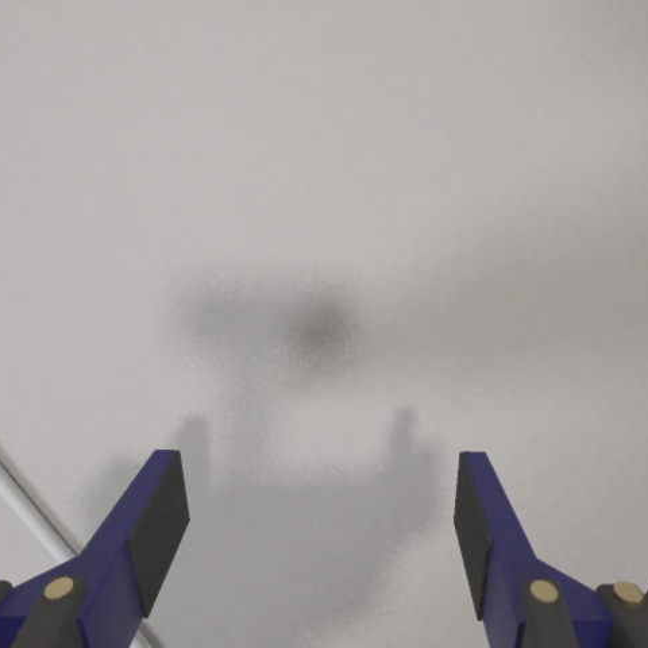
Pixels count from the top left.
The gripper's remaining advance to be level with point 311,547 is 5.1 cm.
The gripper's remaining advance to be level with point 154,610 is 3.2 cm.
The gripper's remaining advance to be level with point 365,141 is 8.3 cm.
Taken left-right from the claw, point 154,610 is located 7.0 cm to the left.
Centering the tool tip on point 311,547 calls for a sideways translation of 0.9 cm to the left.
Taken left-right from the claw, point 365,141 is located 1.3 cm to the right.
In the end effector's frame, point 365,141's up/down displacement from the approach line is 8.8 cm up.
